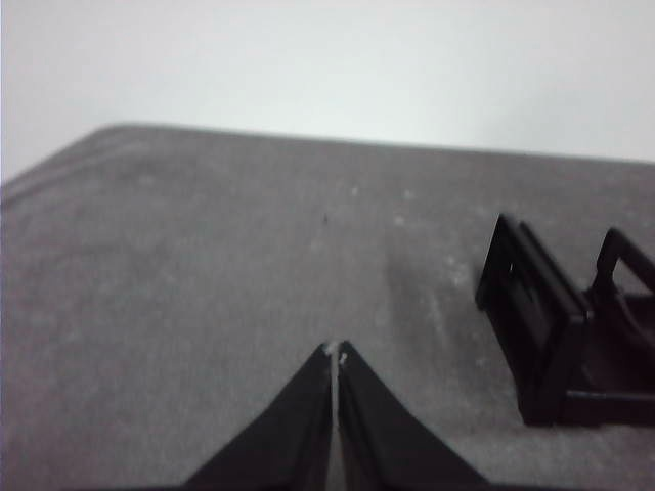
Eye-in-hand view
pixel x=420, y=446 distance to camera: 7.6 cm.
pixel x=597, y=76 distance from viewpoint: 64.6 cm.
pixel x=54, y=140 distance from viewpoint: 73.7 cm.
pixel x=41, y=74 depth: 68.6 cm.
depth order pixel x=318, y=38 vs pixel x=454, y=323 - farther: Pixel x=318, y=38.
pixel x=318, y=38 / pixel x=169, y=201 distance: 32.2 cm.
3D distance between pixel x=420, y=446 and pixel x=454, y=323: 27.8 cm.
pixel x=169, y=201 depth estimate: 48.9 cm.
